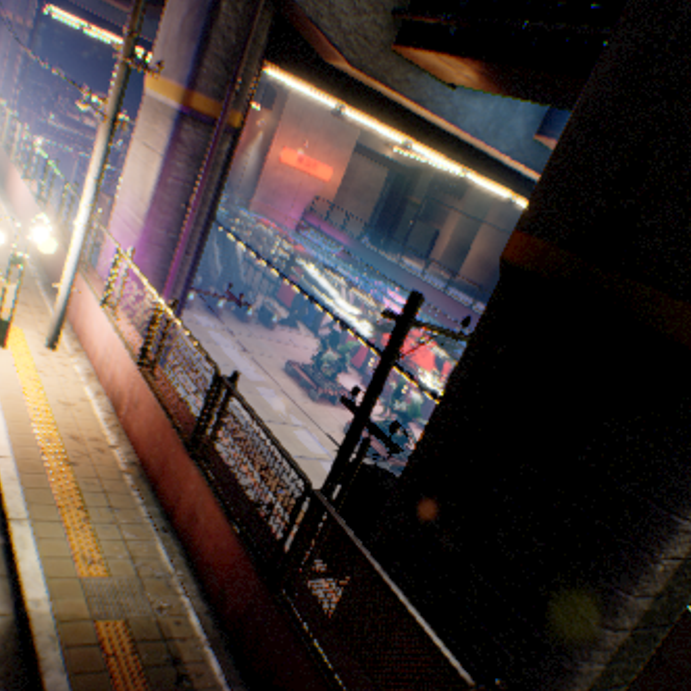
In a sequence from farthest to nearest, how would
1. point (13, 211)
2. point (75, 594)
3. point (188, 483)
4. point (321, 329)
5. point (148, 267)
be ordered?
point (321, 329), point (13, 211), point (148, 267), point (188, 483), point (75, 594)

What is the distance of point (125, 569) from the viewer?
24.4 ft

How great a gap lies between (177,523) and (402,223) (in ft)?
174

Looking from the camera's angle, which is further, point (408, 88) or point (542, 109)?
point (542, 109)

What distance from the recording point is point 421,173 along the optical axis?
191 ft

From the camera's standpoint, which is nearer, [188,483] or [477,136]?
[188,483]

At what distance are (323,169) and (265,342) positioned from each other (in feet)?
56.3

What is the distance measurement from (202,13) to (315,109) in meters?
36.4

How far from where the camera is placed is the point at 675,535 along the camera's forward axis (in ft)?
17.3

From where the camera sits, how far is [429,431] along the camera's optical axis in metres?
7.54

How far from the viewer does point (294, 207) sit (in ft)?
173

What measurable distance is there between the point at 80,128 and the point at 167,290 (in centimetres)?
3648

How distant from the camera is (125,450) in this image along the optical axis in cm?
999

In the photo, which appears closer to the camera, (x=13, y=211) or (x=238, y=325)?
(x=13, y=211)

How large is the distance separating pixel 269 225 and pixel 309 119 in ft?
58.0

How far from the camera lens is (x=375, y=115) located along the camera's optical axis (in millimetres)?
19064

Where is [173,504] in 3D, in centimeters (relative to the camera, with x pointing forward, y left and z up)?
(862, 229, -214)

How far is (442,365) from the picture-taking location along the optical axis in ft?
119

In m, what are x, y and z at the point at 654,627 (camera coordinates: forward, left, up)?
(5.95, -2.91, -2.66)

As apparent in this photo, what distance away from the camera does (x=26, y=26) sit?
4100cm

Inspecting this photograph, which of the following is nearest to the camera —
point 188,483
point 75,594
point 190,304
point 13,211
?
point 75,594

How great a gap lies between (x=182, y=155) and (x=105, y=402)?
7.19 metres

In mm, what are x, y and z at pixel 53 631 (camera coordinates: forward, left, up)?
(6132, 2864, -2797)
